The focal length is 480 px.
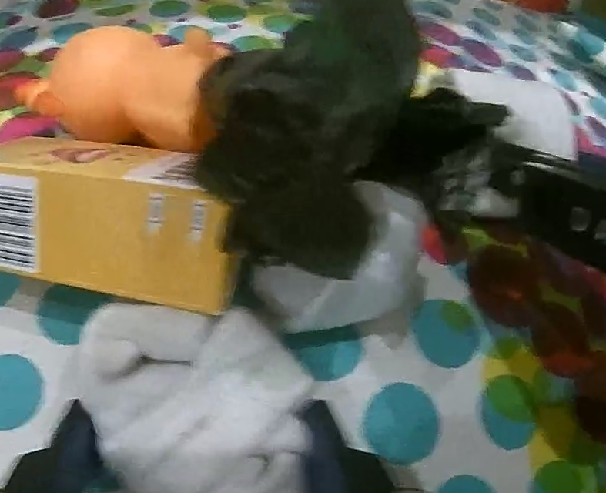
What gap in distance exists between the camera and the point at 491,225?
0.183 meters

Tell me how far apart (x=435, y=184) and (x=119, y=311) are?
0.078 metres

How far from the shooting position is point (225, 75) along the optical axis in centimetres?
13.3

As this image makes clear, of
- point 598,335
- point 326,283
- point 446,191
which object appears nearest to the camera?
point 446,191

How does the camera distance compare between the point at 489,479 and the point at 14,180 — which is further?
the point at 489,479

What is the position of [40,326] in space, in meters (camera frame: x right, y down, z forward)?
(-0.080, 0.024, 0.128)

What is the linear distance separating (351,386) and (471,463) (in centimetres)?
4.5

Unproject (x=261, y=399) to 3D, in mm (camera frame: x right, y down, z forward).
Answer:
(-9, 34, 101)

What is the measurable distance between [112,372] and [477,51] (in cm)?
28.2

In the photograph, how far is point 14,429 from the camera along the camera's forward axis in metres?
0.108

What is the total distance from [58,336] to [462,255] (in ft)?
0.465

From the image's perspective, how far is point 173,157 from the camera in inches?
5.18

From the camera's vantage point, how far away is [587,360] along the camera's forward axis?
15.4 centimetres

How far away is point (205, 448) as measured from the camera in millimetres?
94

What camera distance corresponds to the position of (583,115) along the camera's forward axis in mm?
258

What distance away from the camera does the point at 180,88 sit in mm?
143
